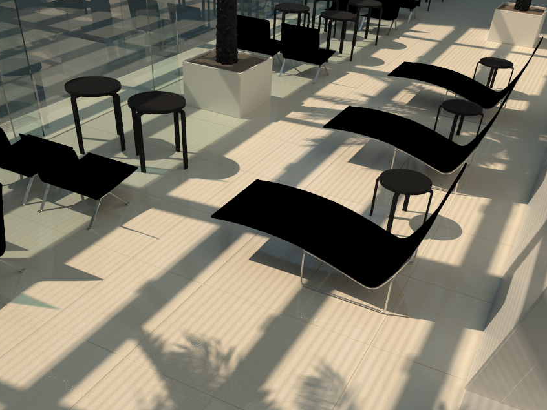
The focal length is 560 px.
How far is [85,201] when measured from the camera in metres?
6.42

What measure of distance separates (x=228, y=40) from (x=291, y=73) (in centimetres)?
224

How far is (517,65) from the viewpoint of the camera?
1214 cm

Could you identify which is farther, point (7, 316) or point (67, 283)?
point (67, 283)

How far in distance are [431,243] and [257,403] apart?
9.62 feet

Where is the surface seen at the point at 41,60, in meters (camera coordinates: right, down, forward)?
(-2.89, -1.76, 7.46)

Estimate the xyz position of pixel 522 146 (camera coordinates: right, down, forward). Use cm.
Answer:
(359, -81, 846)

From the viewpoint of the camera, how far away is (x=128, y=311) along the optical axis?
15.7 feet

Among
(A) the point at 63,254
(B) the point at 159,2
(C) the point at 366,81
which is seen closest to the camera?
(A) the point at 63,254

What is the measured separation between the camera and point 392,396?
406 centimetres

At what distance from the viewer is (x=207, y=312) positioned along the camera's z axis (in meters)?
4.83

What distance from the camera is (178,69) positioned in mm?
9273

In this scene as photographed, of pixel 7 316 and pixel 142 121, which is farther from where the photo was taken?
pixel 142 121

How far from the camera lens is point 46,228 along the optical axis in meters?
5.87

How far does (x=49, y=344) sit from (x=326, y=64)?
8540 mm

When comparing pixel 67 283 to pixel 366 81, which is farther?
pixel 366 81

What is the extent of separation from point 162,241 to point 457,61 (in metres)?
8.66

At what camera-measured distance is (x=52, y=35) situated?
755 cm

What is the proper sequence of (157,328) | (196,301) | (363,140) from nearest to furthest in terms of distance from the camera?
(157,328)
(196,301)
(363,140)

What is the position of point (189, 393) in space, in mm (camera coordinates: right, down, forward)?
(-626, 1382, 3991)

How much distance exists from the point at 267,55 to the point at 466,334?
8320 millimetres

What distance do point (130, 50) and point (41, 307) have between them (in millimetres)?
5194

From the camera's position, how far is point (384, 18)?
13.8m
